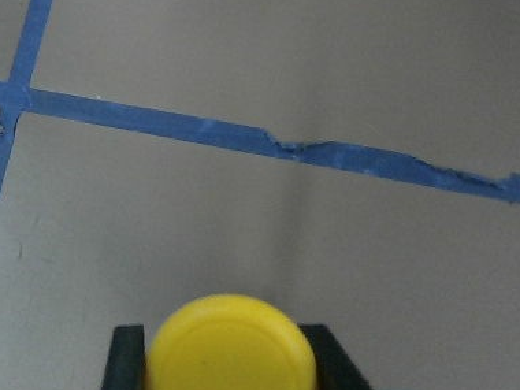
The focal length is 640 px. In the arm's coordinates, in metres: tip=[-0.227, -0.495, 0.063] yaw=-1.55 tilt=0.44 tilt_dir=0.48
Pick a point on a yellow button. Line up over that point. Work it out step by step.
Yellow button: at (231, 382)
Where the gripper would land: (222, 364)
Error right in the image ≈ 0.005 m
Error up in the image ≈ -0.002 m
Image right, in the arm's axes = (cos(yaw), sin(yaw)) = (cos(-1.55), sin(-1.55)) = (0.021, -1.000)
Image up, in the arm's axes = (-sin(yaw), cos(yaw)) = (1.000, 0.021)
Move = error right × image right + error up × image up = 0.005 × (0.021, -1.000) + (-0.002) × (1.000, 0.021) = (-0.002, -0.005) m
Target = tip + move = (-0.227, -0.495) + (-0.002, -0.005) = (-0.229, -0.500) m
Distance to move = √((-0.002)² + (-0.005)²) = 0.005 m
Lined up to begin with (within 0.02 m)? 0.005 < 0.02, so yes
